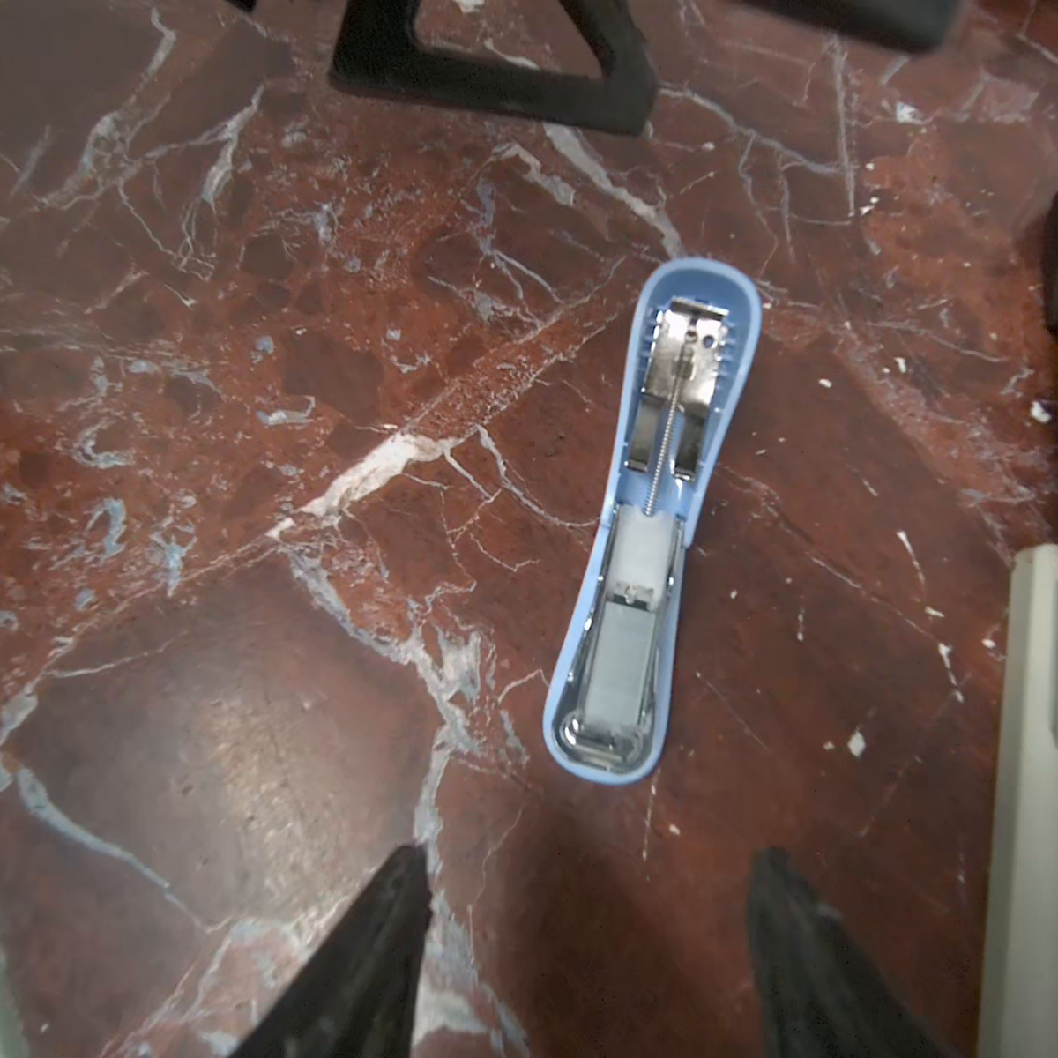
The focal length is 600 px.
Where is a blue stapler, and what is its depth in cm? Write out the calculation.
Position in the image: (699, 306)
Opposite edges: (591, 779), (711, 261)
Apparent size = √((711 − 591)² + (779 − 261)²) = 532 px
True size ≈ 11.1 cm
Depth = focal length × true size ÷ apparent size = 600 × 11.1 ÷ 532 = 12.5 cm
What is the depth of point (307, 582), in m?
0.155
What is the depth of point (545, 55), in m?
0.231
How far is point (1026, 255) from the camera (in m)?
0.202
